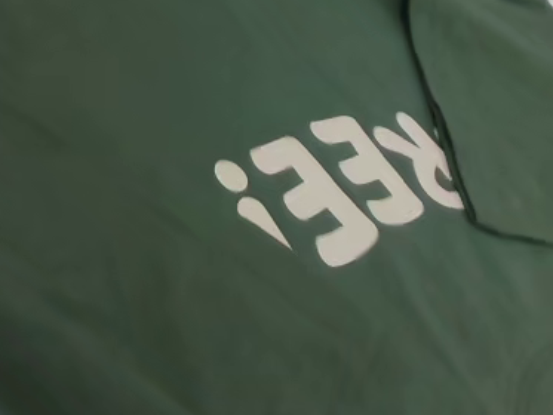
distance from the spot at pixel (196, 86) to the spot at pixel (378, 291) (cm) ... 10
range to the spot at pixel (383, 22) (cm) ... 45
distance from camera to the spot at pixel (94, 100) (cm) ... 30
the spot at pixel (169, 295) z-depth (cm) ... 27
